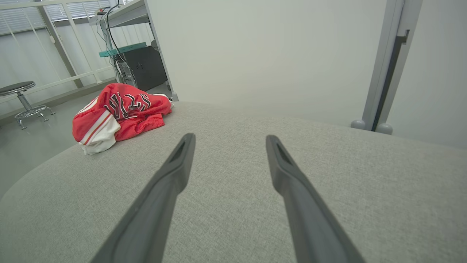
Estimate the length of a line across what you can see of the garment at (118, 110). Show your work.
Real size ≈ 12.2 cm
Edge pixels: (108, 85), (130, 137)
Size in pixels = √((130 - 108)² + (137 - 85)²) = 56 px
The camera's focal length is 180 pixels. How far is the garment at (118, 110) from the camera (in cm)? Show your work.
Depth = focal length · real size / size in pixels = 180 · 12.2 / 56 = 39.2 cm
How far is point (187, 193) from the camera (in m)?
0.23
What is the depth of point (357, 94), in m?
0.53
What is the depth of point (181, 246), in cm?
17.9
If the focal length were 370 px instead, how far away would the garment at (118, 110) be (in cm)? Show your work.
Depth = focal length · real size / size in pixels = 370 · 12.2 / 56 = 80.6 cm
